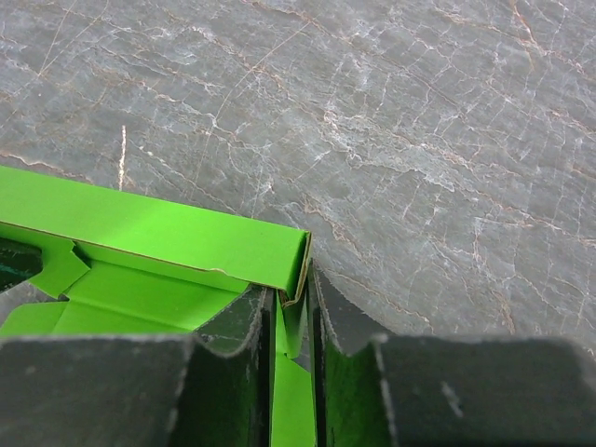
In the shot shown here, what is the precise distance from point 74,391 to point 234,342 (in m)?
0.042

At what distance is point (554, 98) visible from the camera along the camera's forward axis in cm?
26.0

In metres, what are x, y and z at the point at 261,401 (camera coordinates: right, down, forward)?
(-0.008, 0.038, 0.078)

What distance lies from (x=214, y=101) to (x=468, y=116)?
17.4 centimetres

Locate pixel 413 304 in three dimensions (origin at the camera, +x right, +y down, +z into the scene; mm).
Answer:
(65, 44, 201)

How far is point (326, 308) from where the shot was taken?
94 mm

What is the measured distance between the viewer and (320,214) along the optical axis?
218 millimetres

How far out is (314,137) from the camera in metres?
0.237

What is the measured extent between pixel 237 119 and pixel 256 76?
0.038 m

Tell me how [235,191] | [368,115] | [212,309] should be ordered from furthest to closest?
[368,115] → [235,191] → [212,309]

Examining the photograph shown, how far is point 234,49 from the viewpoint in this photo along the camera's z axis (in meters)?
0.261

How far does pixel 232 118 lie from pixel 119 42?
106mm

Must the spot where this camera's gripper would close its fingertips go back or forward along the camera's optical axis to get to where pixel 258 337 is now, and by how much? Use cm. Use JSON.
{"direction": "back", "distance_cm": 7.2}

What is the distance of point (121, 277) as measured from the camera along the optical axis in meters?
0.188

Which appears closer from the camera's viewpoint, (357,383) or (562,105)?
(357,383)

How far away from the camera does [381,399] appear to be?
39 mm

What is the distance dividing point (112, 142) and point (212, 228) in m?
0.147

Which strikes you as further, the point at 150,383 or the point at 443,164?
the point at 443,164

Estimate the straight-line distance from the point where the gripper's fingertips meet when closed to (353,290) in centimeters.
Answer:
6.5

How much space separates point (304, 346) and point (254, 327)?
116mm

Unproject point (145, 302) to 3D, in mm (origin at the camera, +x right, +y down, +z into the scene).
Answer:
(-76, 40, 184)

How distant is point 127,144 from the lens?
8.98 inches

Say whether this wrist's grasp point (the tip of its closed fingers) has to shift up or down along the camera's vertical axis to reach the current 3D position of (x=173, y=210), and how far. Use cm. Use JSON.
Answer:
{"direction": "up", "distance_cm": 2.3}

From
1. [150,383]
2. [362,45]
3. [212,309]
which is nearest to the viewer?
[150,383]

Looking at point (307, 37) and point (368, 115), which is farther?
point (307, 37)

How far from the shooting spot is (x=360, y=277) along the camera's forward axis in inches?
8.09

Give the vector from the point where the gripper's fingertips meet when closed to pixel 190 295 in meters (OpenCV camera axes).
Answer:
(-0.052, 0.018, 0.036)
